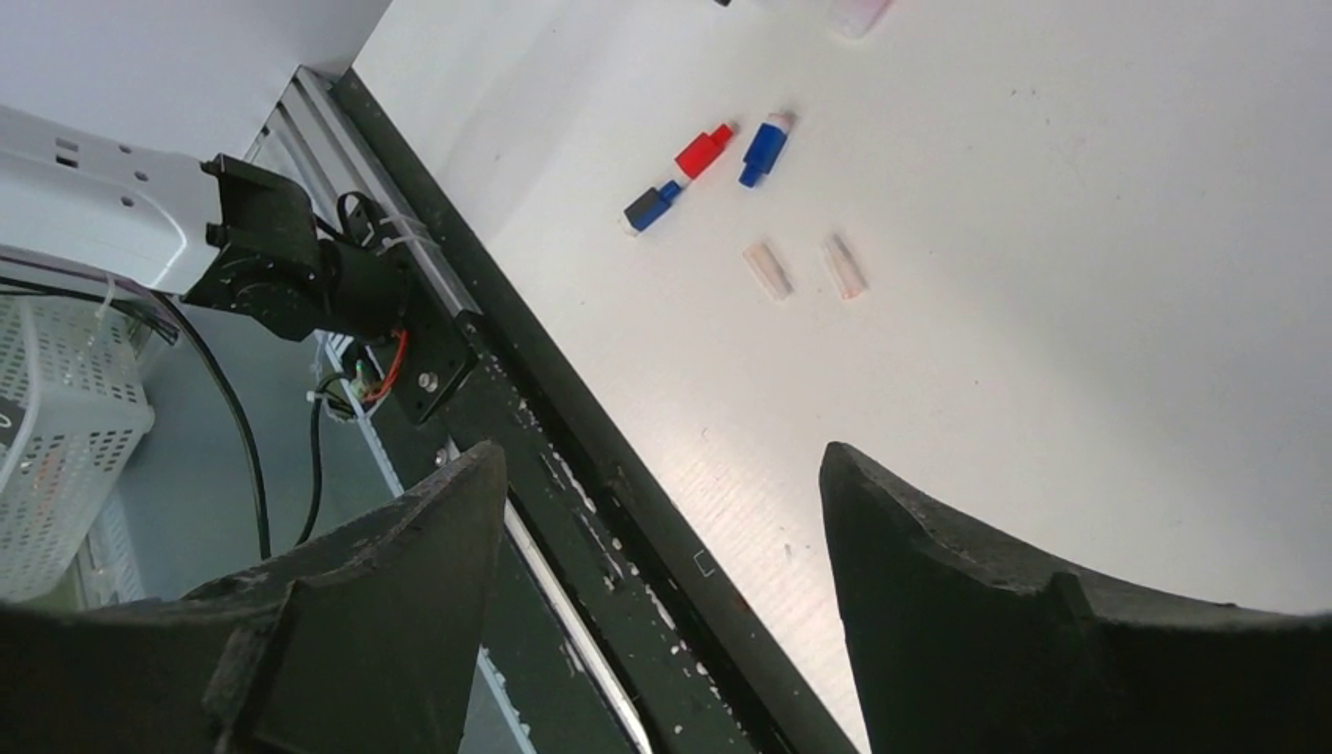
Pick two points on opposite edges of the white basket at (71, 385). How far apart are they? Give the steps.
True size ~ 26.5 cm
Edge pixels: (76, 302), (76, 552)
Size in pixels = 552 - 302 = 250 px
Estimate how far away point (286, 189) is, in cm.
40.7
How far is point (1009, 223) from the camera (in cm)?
29.9
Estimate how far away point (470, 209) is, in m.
0.489
